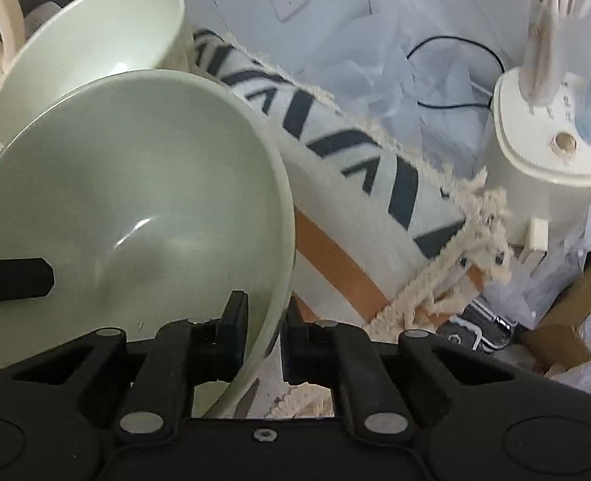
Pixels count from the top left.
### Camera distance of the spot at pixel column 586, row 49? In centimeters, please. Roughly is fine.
Measured from the camera, the spot at pixel column 586, row 49 is 40 centimeters away.

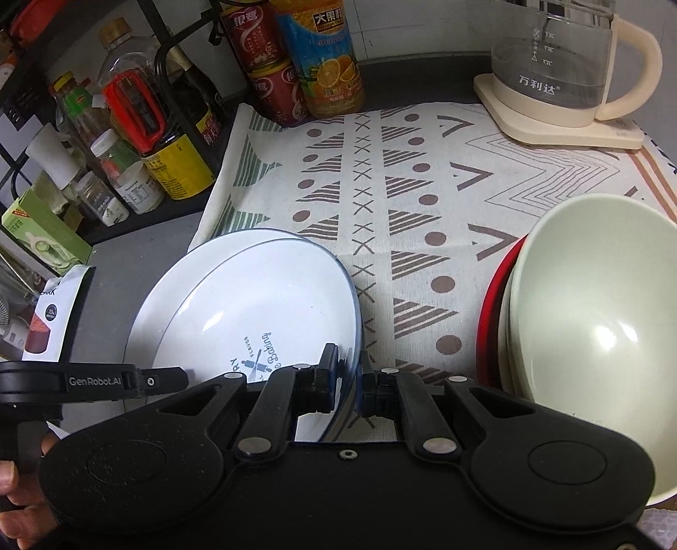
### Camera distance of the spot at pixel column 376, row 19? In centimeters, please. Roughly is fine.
Measured from the camera, the spot at pixel column 376, row 19 is 33 centimeters away.

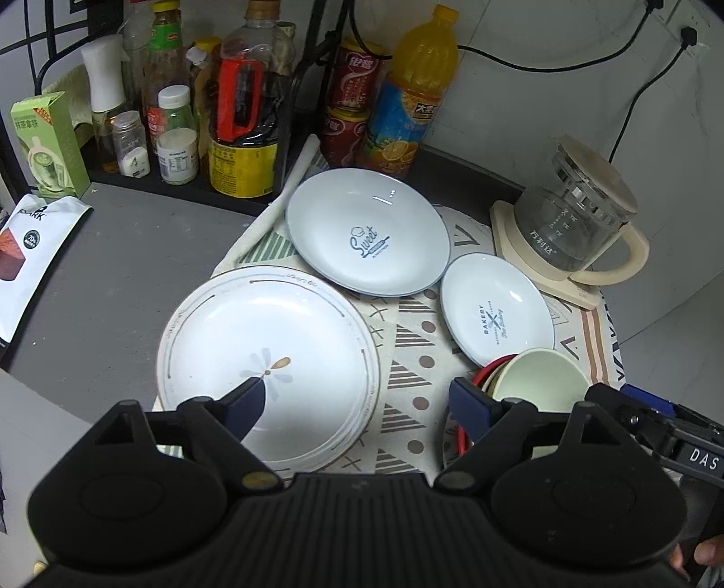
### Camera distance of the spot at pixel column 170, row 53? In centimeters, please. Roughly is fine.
Measured from the camera, the spot at pixel column 170, row 53 is 28 centimeters away.

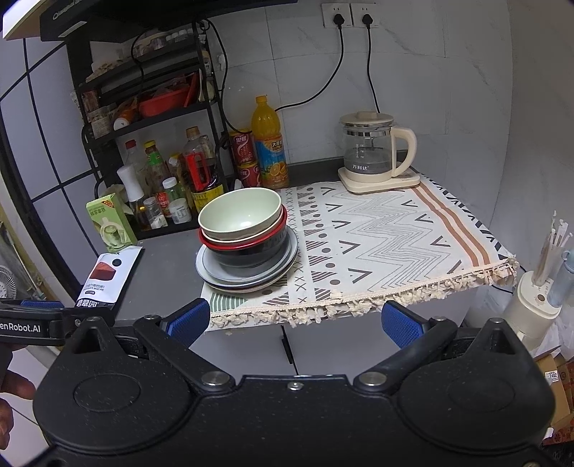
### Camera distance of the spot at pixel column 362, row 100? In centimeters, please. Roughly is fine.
Measured from the camera, the spot at pixel column 362, row 100 is 76 centimeters away.

